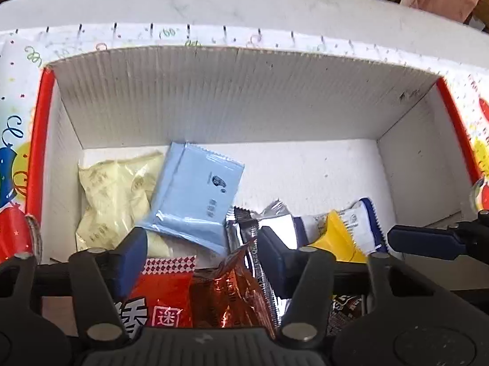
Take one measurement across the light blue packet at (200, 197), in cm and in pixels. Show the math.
Actual span ≈ 5.4 cm
Edge pixels: (157, 182), (229, 207)
Span in the image = √((229 − 157)² + (207 − 182)²) = 76 px
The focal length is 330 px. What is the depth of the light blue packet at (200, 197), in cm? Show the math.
Depth = focal length × actual span / span in the image = 330 × 5.4 / 76 = 23.4 cm
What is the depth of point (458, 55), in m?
0.39
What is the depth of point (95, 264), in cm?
9.2
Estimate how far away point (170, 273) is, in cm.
16.8
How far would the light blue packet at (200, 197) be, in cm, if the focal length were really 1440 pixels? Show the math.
Depth = focal length × actual span / span in the image = 1440 × 5.4 / 76 = 102.3 cm
